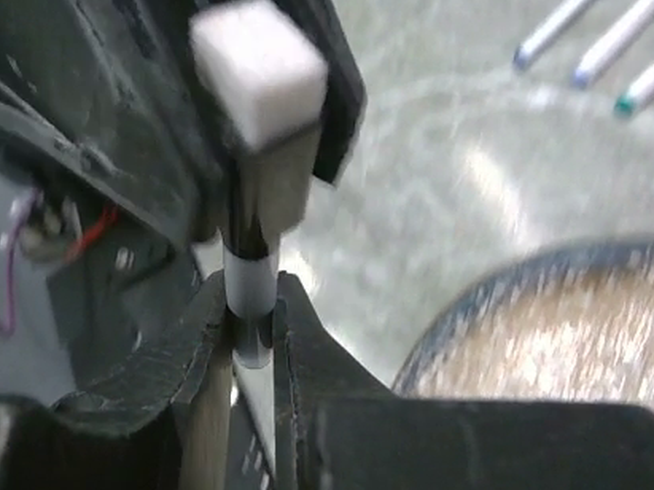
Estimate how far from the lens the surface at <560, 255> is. It's roughly 0.359 m from the lens.
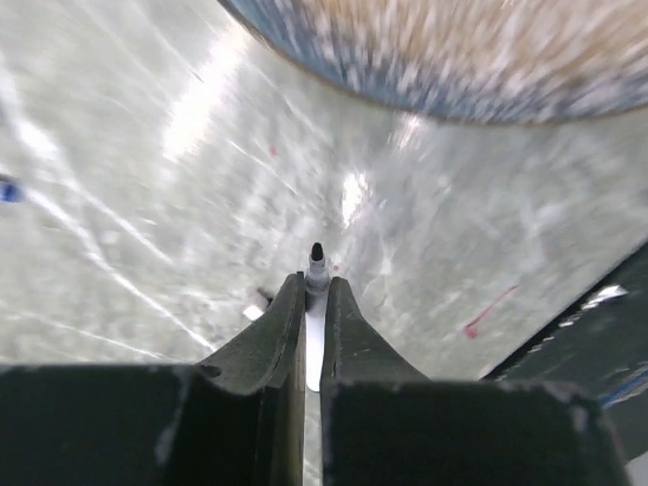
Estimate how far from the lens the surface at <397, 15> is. It's roughly 0.159 m from the lens.
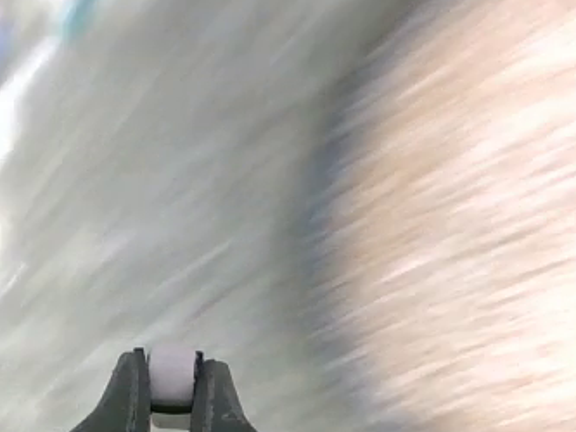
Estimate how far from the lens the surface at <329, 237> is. It's roughly 0.259 m from the lens.
